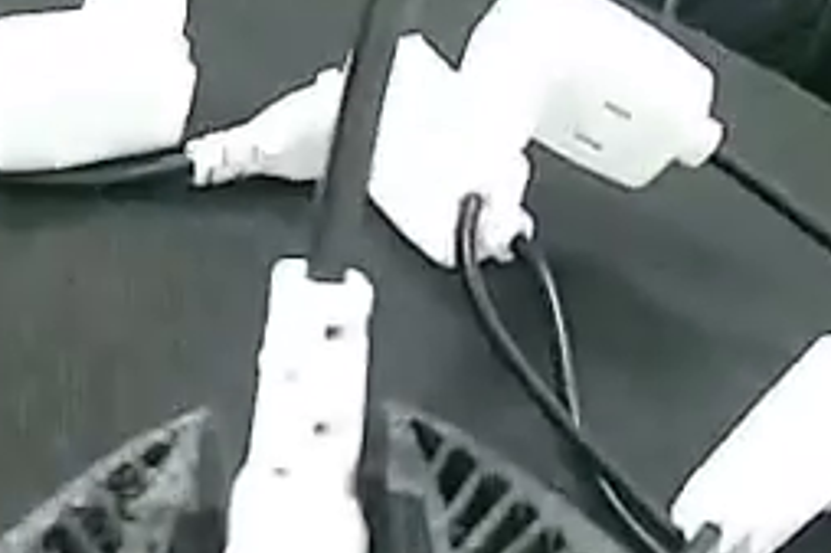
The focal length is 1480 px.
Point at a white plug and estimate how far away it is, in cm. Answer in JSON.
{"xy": [570, 70], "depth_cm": 30.7}
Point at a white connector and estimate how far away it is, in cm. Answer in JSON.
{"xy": [83, 86], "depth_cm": 30.3}
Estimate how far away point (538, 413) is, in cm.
30.2
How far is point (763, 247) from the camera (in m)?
0.377
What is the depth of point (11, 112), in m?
0.296
